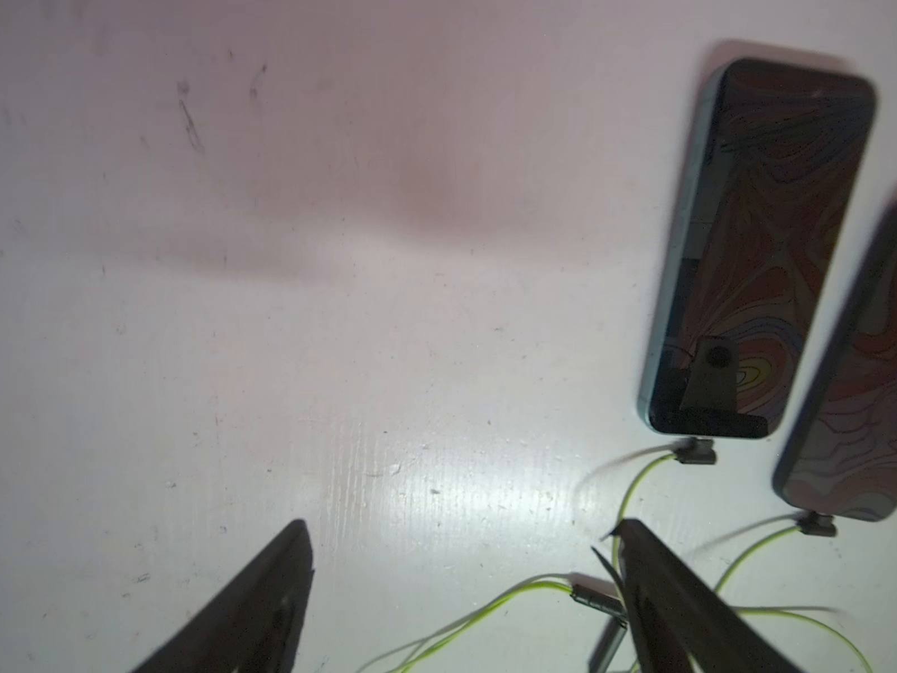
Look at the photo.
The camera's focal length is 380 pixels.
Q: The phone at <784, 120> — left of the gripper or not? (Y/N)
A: N
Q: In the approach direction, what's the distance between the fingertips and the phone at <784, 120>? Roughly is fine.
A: The phone at <784, 120>: 0.11 meters.
